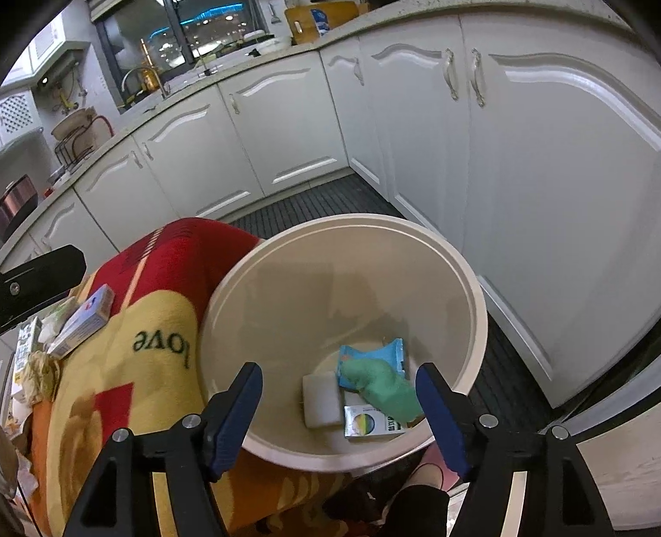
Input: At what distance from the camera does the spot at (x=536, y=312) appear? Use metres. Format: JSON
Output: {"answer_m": 0.405}
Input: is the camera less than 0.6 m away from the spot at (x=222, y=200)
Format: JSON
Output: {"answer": false}
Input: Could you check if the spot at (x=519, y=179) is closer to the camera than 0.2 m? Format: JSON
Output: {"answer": false}
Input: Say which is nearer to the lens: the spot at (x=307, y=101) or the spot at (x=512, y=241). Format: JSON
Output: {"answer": "spot at (x=512, y=241)"}
